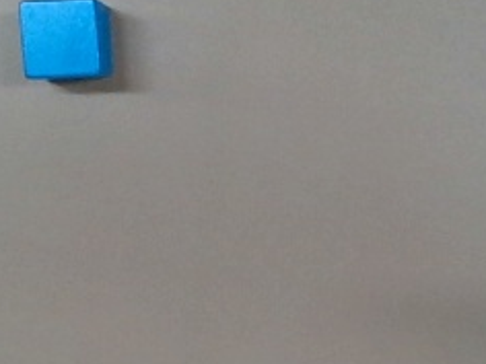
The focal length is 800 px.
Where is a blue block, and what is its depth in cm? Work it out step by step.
Location: (64, 31)
Opposite edges: (22, 41), (111, 36)
Size in pixels = sqrt((111 - 22)^2 + (41 - 36)^2) = 89 px
True size ≈ 5.7 cm
Depth = focal length * true size / size in pixels = 800 * 5.7 / 89 = 51.2 cm
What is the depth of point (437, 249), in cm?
57.4
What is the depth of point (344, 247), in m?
0.576
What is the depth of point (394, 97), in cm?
55.4
